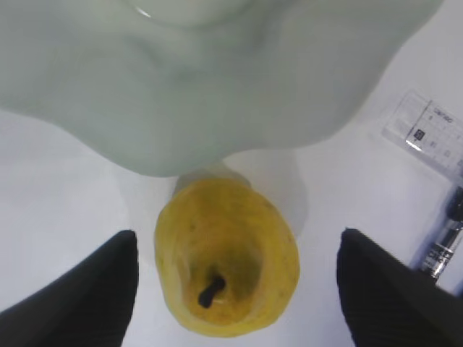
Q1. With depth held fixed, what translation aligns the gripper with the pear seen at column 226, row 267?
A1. left by 0 cm, down by 1 cm

